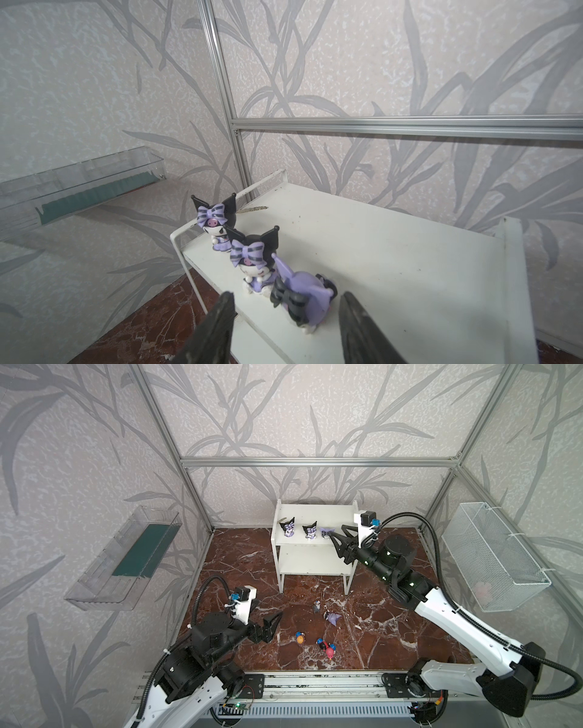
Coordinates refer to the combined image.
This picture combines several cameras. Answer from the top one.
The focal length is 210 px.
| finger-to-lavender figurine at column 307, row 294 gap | 49 mm |
